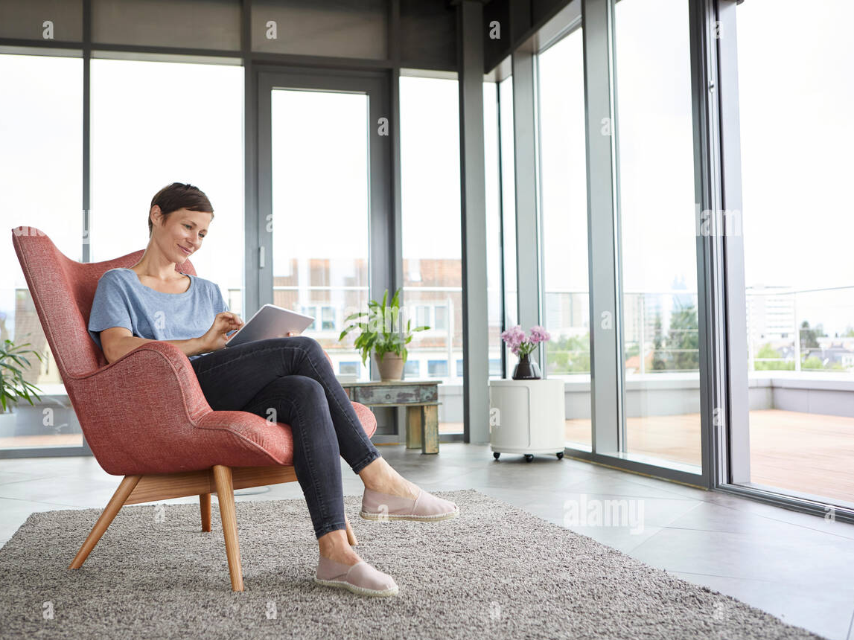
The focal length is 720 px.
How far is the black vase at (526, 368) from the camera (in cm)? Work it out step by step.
Edge pixels: (512, 376), (542, 376)
Physical size ≈ 16.4 cm
Size in pixels = 542 − 512 = 30 px
Depth = focal length × physical size / size in pixels = 720 × 16.4 / 30 = 393.6 cm
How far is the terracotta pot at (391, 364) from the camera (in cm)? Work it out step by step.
Edge pixels: (376, 362), (405, 362)
Physical size ≈ 17.4 cm
Size in pixels = 405 − 376 = 29 px
Depth = focal length × physical size / size in pixels = 720 × 17.4 / 29 = 432.0 cm
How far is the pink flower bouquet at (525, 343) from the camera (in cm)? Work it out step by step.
Edge pixels: (501, 337), (550, 337)
Physical size ≈ 26.7 cm
Size in pixels = 550 − 501 = 49 px
Depth = focal length × physical size / size in pixels = 720 × 26.7 / 49 = 392.3 cm
